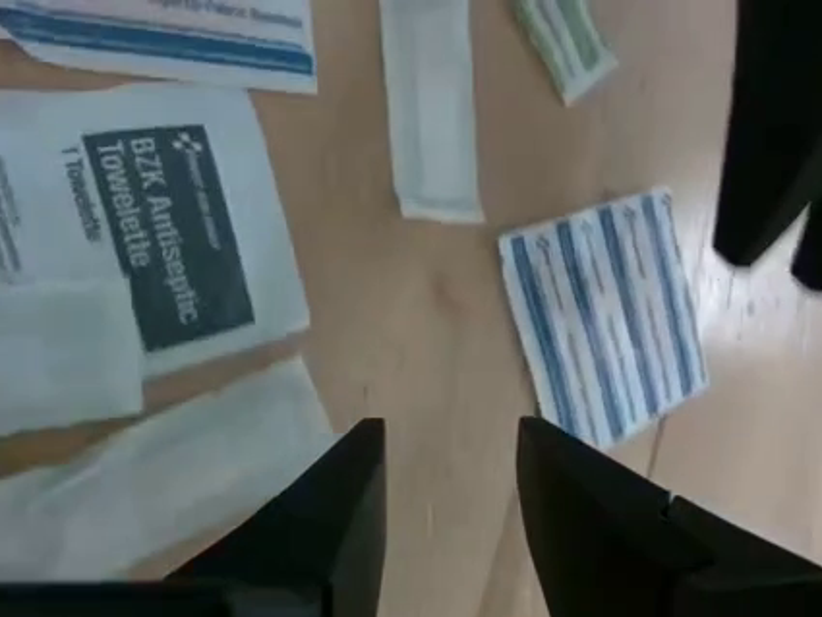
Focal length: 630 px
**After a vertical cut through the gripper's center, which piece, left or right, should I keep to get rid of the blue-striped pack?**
Left

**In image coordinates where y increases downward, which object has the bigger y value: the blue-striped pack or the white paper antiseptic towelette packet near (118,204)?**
The blue-striped pack

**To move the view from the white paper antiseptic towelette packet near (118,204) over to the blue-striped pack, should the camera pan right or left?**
Right

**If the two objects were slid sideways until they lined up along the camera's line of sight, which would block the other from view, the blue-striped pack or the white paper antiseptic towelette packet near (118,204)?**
The white paper antiseptic towelette packet

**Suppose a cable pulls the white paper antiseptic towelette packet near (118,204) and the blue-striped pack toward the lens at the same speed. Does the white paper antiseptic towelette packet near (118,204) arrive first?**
Yes

